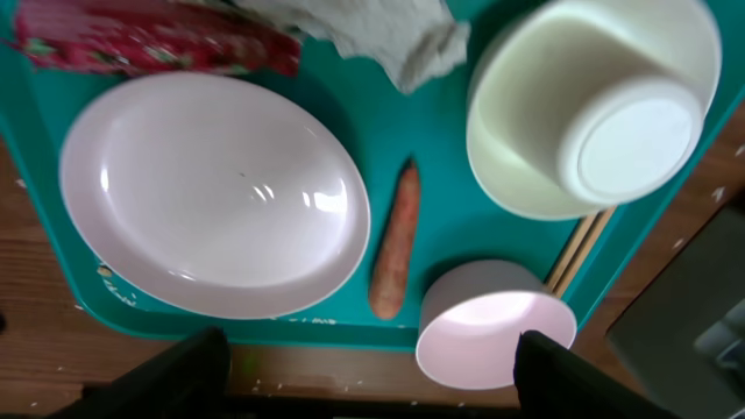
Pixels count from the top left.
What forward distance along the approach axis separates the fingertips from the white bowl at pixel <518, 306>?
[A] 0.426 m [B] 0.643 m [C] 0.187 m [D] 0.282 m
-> C
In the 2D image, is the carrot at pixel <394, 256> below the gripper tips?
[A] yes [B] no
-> B
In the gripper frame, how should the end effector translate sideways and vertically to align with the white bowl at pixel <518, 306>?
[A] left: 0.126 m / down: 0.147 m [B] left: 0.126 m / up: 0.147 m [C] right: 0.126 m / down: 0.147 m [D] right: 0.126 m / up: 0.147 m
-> C
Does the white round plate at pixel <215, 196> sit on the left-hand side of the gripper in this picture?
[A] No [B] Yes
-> B
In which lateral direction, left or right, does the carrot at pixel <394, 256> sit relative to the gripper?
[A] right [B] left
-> A
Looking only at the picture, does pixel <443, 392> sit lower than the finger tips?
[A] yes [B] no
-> A
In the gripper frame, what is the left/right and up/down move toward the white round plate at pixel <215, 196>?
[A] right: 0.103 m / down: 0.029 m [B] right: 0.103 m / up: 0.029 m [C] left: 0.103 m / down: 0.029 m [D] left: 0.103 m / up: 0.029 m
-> C
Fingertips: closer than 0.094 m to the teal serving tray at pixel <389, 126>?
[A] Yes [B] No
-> B
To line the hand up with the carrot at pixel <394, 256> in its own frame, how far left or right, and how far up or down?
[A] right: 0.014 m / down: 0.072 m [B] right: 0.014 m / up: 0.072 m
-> A
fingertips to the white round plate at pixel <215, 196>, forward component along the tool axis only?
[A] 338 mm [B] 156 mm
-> B
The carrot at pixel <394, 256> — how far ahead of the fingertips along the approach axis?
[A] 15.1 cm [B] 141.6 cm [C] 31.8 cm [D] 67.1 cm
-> A
